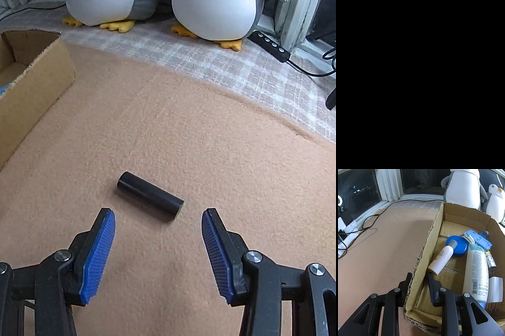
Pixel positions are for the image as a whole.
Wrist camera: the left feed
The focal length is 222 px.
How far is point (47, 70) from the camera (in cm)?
19.5
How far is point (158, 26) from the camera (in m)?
0.307
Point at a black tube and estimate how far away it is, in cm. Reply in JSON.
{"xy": [150, 196], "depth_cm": 16.4}
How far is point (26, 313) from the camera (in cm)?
12.9
